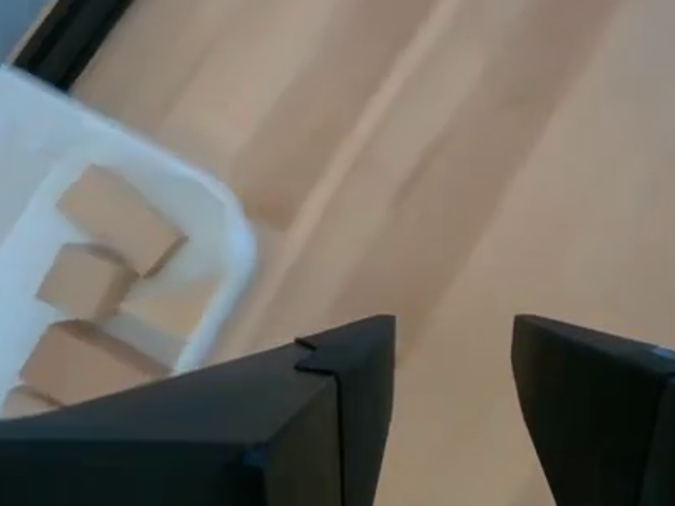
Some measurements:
(1) Of the spot at (649, 156) and the spot at (343, 463), which is a longer way from the camera?
Solution: Out of the spot at (649, 156) and the spot at (343, 463), the one further from the camera is the spot at (649, 156).
(2) What's the 3D distance the tan blocks at (102, 259) to the spot at (343, 463)? Report lengths in centimeters.
Solution: Between the tan blocks at (102, 259) and the spot at (343, 463), the distance is 24.0 centimeters.
(3) Where along the depth axis is the tan blocks at (102, 259), counting from the camera? Report lengths in centimeters.
Solution: From the viewpoint of this photo, the tan blocks at (102, 259) is 27.9 centimeters away.
(4) distance from camera to the spot at (49, 288)? Report lengths in centimeters.
Solution: The range from the camera to the spot at (49, 288) is 27.7 centimeters.
(5) How much is the distance from the spot at (530, 455) to the spot at (49, 288)? Report lengths in centimeters.
Solution: The direct distance between the spot at (530, 455) and the spot at (49, 288) works out to 26.1 centimeters.
(6) Need depth of the spot at (167, 96) from the camera. Report lengths in centimeters.
Solution: The spot at (167, 96) sits 31.6 centimeters from the camera.
(7) the depth at the spot at (59, 346)? Report lengths in centimeters.
Solution: The distance between the lens and the spot at (59, 346) is 27.5 centimeters.
